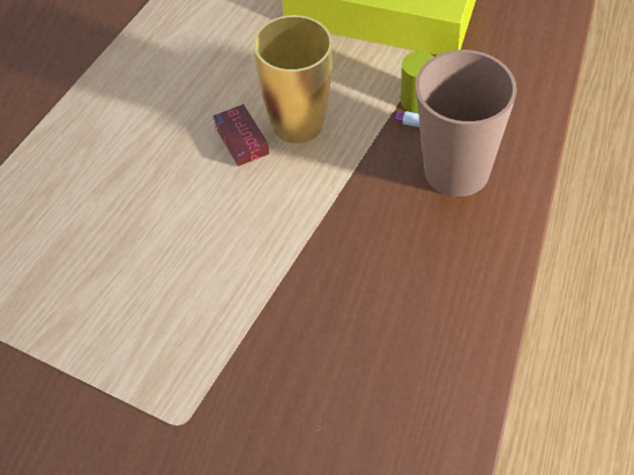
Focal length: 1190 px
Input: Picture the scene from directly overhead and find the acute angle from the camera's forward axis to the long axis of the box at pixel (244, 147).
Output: 24 deg
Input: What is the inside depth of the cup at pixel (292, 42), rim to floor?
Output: 0.097 meters
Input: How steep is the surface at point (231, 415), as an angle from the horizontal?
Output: 0 deg
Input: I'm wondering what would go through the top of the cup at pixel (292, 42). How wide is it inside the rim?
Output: 0.060 meters
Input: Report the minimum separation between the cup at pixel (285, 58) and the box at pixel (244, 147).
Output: 0.012 meters
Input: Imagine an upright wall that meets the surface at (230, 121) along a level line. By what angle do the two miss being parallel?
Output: 90 deg
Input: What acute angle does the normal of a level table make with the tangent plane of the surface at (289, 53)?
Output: 4 deg
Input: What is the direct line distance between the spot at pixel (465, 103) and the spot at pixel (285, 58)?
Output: 0.160 meters
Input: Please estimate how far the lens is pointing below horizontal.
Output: 55 deg
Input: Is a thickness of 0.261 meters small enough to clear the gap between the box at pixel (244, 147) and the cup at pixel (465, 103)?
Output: No
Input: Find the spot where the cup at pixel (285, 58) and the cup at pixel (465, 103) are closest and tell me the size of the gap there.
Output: 0.076 meters
